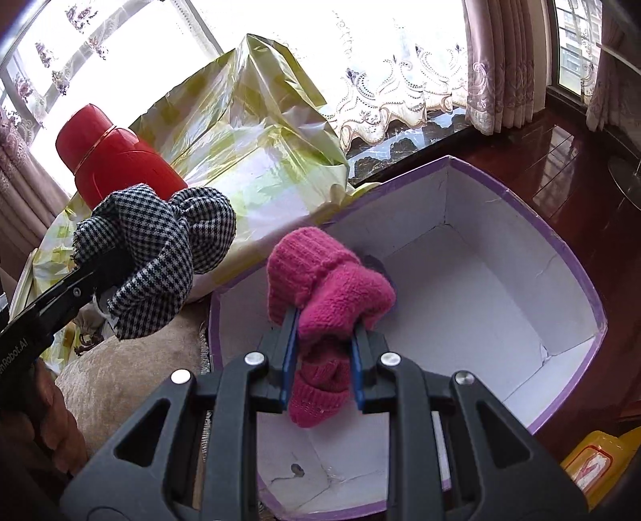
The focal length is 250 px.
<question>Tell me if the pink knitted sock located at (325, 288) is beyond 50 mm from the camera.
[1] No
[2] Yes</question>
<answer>[2] Yes</answer>
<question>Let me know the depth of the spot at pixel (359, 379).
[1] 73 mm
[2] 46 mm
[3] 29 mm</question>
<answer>[1] 73 mm</answer>
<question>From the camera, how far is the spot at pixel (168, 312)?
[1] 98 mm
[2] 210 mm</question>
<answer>[1] 98 mm</answer>
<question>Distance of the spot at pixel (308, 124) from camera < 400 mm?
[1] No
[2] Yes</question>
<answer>[2] Yes</answer>
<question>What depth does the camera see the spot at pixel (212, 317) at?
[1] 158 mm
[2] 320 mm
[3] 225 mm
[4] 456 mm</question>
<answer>[3] 225 mm</answer>
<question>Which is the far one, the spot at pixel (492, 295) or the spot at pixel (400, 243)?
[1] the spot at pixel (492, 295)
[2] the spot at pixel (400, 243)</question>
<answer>[2] the spot at pixel (400, 243)</answer>
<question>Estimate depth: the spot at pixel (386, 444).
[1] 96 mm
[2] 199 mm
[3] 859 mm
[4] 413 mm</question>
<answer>[2] 199 mm</answer>
